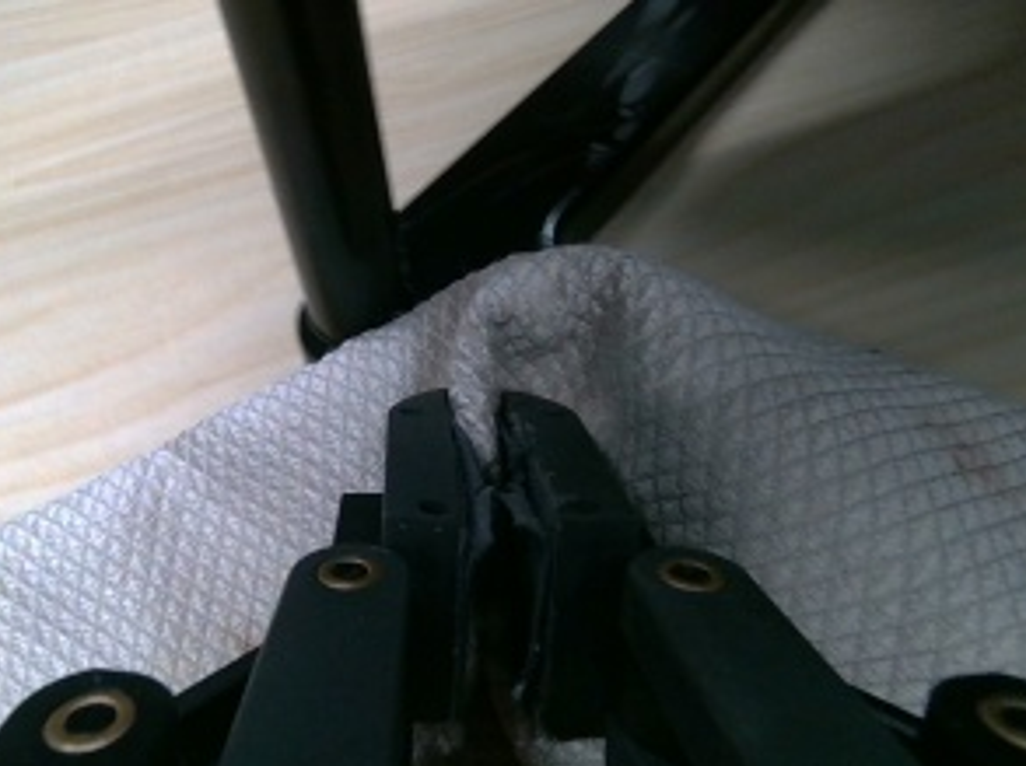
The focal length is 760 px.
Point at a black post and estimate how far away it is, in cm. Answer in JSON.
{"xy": [281, 57], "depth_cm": 8.9}
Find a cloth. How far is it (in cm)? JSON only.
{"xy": [936, 522], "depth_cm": 9.2}
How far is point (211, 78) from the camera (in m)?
0.201
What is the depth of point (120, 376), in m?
0.145
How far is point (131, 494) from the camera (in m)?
0.109
